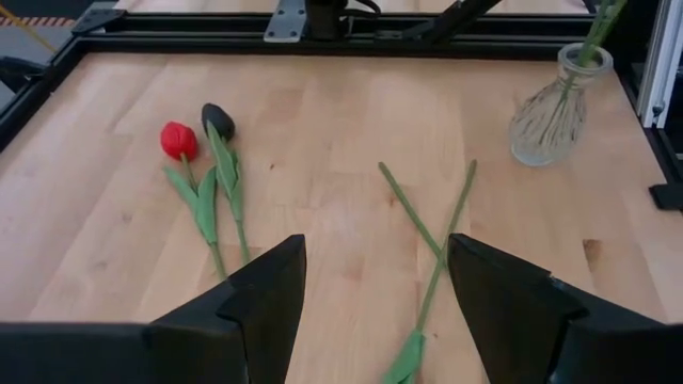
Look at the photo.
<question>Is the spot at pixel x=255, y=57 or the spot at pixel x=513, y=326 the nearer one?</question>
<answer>The spot at pixel x=513, y=326.</answer>
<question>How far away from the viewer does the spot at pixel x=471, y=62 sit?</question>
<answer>44.1 centimetres.</answer>
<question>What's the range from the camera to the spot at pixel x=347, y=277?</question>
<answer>29.7 centimetres.</answer>
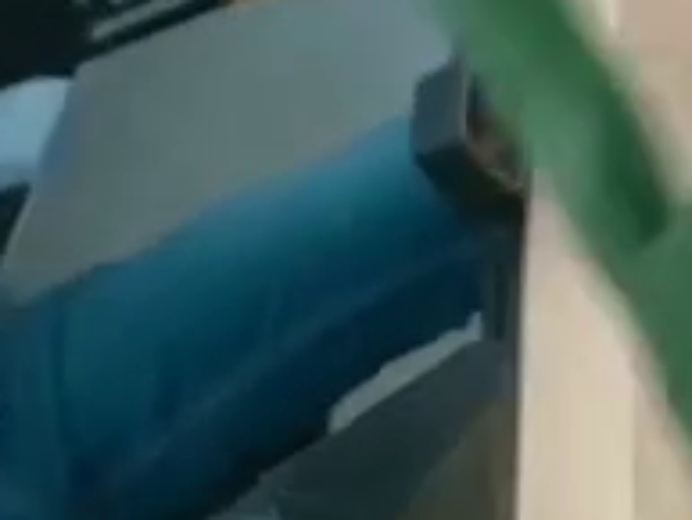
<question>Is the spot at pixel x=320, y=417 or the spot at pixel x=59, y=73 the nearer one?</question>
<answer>The spot at pixel x=320, y=417.</answer>
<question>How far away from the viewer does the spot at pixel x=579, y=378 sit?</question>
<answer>42.2 centimetres.</answer>
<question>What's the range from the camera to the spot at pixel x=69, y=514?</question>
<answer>89.0 centimetres.</answer>
